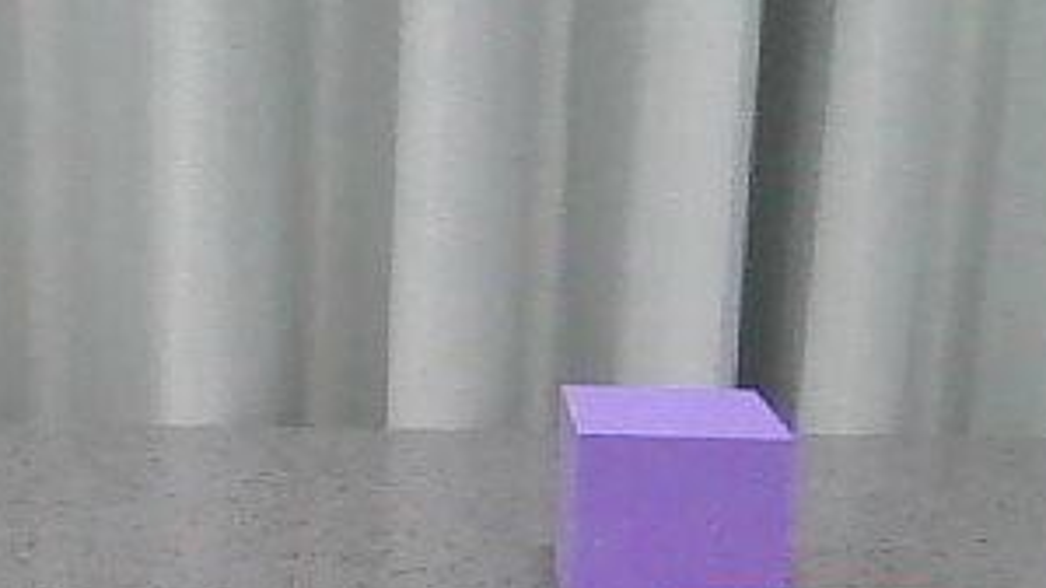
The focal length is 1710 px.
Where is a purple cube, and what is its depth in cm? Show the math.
Position in the image: (676, 477)
Edge pixels: (561, 508), (789, 514)
Apparent size = √((789 − 561)² + (514 − 508)²) = 228 px
Physical size ≈ 6.4 cm
Depth = focal length × physical size / apparent size = 1710 × 6.4 / 228 = 48.0 cm
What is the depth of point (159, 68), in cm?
70.0
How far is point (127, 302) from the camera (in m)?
0.736
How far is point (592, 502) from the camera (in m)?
0.485
